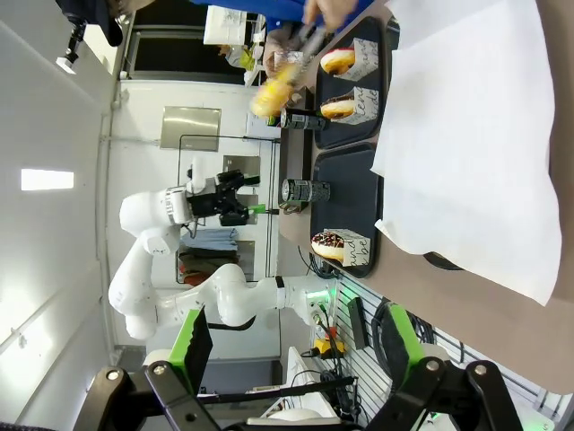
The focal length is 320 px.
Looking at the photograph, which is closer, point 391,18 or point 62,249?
point 391,18

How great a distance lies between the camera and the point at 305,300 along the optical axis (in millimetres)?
1149

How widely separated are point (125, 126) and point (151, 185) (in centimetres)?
99.5

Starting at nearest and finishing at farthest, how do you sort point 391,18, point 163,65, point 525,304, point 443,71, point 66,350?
point 525,304, point 443,71, point 391,18, point 66,350, point 163,65

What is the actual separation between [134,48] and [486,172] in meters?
5.510

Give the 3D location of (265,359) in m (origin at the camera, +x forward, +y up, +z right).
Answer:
(5.135, -2.317, -0.366)

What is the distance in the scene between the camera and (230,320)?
1.050 m

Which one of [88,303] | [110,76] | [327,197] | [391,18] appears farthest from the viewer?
[110,76]

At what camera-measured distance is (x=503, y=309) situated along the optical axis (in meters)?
0.300

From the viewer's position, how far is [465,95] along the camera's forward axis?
1.118ft

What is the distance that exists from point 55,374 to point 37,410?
1.698 feet

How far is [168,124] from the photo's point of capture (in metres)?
4.420

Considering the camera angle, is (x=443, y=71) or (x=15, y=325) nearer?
(x=443, y=71)

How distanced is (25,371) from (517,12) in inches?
125.76

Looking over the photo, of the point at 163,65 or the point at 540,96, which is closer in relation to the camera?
the point at 540,96

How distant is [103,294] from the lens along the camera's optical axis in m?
3.934

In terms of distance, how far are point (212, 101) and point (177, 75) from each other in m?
0.757

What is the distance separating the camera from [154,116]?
435.5 centimetres

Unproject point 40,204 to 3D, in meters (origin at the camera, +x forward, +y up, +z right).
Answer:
(2.408, 0.165, -2.303)

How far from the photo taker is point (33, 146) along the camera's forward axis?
7.289 feet

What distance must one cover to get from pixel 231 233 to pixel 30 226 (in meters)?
2.941

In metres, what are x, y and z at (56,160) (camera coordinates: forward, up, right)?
(2.685, 0.629, -2.355)

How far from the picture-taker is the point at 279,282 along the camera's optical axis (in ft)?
3.868
